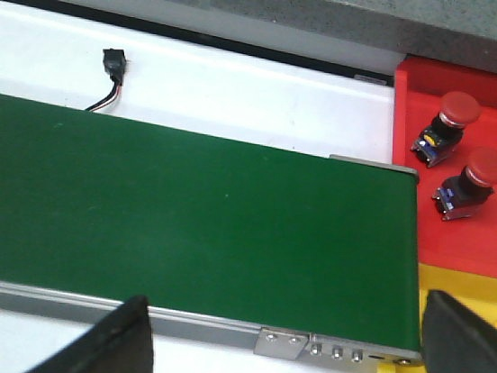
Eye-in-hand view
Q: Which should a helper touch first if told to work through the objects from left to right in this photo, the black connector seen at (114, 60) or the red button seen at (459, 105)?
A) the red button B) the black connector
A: B)
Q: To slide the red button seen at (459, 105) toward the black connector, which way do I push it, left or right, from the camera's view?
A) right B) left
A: B)
